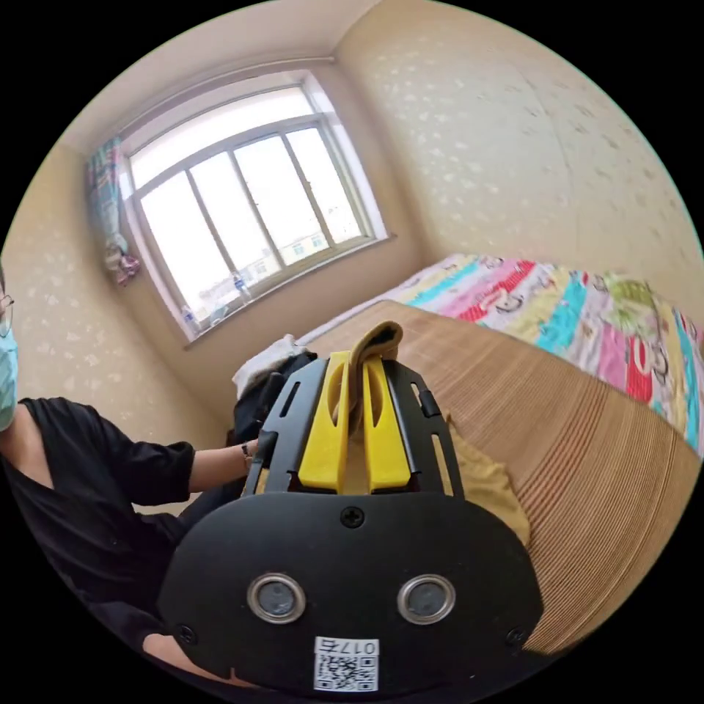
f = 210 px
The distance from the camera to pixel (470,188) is 1.04 m.
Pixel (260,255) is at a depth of 1.57 m.
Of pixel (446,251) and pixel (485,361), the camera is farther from pixel (446,251).
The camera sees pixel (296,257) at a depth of 1.71 m.
